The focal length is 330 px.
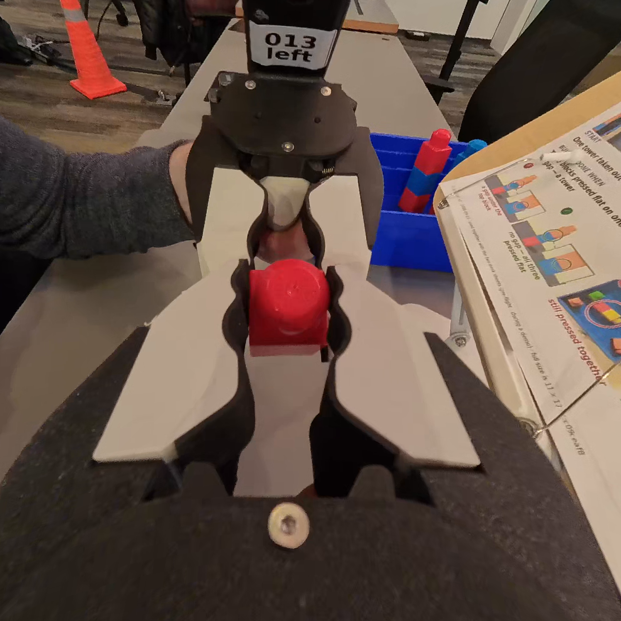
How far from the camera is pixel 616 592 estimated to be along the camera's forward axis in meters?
0.141

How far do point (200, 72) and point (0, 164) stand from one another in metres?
0.940

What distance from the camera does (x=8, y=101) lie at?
2047mm

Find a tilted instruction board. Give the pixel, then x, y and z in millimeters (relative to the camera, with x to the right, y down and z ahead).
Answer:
[578,284], at (157, -17, 211)

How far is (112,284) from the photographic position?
0.406 metres

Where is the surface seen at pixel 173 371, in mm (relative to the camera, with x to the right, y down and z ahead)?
(-33, 14, 77)

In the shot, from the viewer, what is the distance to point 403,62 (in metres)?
1.277

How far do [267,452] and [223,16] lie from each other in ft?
7.508

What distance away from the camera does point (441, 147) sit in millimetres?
494

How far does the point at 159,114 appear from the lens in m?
2.203

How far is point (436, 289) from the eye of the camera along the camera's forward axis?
1.583 feet

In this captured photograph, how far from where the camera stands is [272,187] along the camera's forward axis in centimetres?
17.8

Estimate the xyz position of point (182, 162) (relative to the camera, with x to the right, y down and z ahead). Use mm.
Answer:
(-112, -129, 275)

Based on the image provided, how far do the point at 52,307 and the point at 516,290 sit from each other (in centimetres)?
46.0

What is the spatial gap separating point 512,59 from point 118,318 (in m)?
1.514
